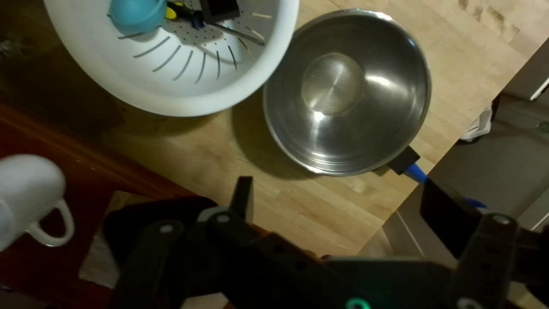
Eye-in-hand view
Query: What depth would a depth sensor at the camera report for pixel (318, 159)? [cm]
Result: 45.2 cm
Query: Which one is closer to the lens, pixel (413, 134) or pixel (239, 180), in this image?
Result: pixel (239, 180)
Query: Please identify which of pixel (379, 17) and pixel (84, 281) is nearest the camera.
Result: pixel (379, 17)
Query: Can you tell me whether pixel (298, 222) or pixel (85, 207) is closer to the camera?
Result: pixel (85, 207)
